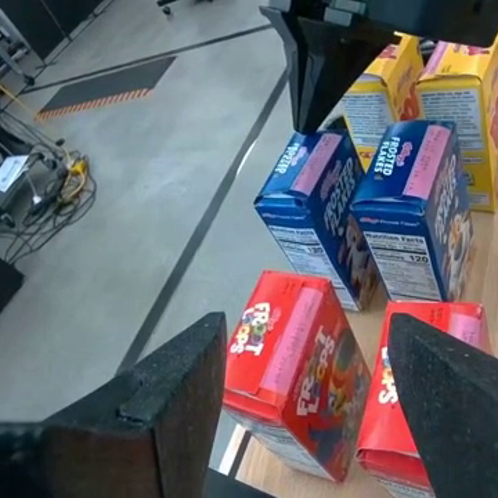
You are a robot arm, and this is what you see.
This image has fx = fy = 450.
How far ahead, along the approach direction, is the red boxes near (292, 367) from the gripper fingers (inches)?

3 inches along the approach axis.

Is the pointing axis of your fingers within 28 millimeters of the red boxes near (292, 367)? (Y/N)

N

